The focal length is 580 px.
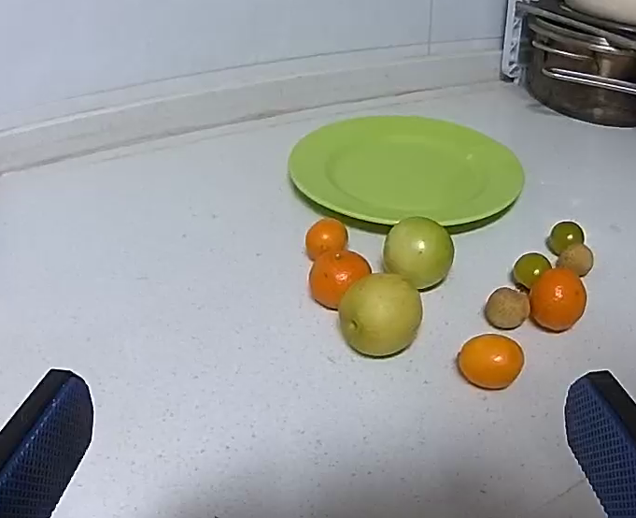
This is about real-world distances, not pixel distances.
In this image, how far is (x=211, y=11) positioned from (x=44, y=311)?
38.5 centimetres

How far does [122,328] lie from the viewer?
374 millimetres

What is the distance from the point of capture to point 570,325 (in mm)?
359

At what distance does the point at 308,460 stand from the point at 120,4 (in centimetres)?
49.7

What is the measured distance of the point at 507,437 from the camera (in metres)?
0.299

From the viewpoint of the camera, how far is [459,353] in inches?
13.01

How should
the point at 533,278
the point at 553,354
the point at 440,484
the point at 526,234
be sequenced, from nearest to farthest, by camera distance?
the point at 440,484, the point at 553,354, the point at 533,278, the point at 526,234

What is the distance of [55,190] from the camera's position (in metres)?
0.536

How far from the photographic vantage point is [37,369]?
0.339m

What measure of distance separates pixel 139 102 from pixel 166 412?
1.333ft

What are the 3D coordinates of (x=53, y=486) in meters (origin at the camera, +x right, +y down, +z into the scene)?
(-0.047, 0.042, 0.090)

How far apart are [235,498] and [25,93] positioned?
49.2 cm

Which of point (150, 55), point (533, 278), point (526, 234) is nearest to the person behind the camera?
point (533, 278)

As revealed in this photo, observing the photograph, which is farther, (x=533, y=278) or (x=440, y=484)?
(x=533, y=278)

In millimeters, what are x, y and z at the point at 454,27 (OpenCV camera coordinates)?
(191, -321, 738)

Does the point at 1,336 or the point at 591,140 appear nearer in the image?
the point at 1,336

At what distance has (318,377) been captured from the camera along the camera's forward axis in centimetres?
34.1

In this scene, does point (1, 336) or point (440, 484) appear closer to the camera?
point (440, 484)

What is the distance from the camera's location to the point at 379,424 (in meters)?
0.311

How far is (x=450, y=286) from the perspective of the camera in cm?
41.1

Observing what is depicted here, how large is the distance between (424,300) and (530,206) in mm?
177

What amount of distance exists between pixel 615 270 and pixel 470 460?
0.227 m

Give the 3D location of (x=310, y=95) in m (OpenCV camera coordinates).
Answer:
(-0.010, -0.200, 0.686)
